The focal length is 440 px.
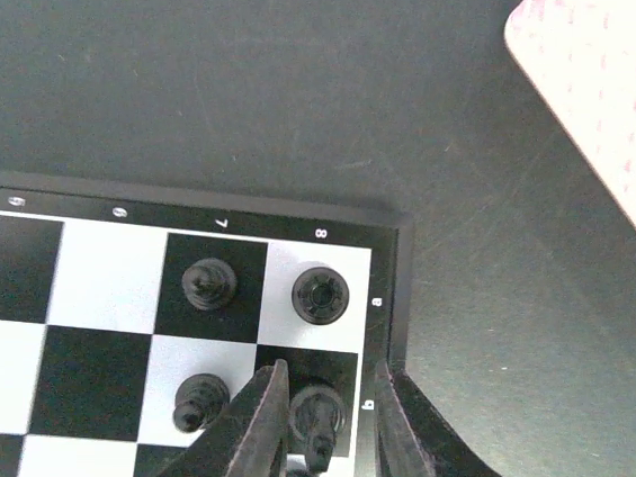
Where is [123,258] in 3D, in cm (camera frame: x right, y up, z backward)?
(-6.0, -0.6, -13.7)

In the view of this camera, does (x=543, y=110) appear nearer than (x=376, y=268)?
No

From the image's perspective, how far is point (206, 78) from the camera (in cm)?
16.2

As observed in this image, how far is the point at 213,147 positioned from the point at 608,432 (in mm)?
173

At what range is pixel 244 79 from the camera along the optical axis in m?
0.163

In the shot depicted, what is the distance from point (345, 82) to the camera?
16.5cm

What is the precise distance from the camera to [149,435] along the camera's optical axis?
0.426ft

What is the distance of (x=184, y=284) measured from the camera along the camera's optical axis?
13.1cm

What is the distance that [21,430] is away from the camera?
0.129 metres

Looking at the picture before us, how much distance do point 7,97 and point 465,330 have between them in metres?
0.182

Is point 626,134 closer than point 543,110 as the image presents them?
Yes

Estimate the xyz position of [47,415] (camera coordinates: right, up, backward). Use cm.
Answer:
(-7.9, -5.2, -13.0)

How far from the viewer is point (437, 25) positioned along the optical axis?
17.0 cm

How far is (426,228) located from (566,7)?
3.33 inches

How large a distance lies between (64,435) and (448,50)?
184 mm

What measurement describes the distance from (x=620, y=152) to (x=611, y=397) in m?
0.087

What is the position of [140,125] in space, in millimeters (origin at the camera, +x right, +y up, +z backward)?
(-63, 40, -159)

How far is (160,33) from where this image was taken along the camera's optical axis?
164 millimetres

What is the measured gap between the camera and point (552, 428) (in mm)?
151
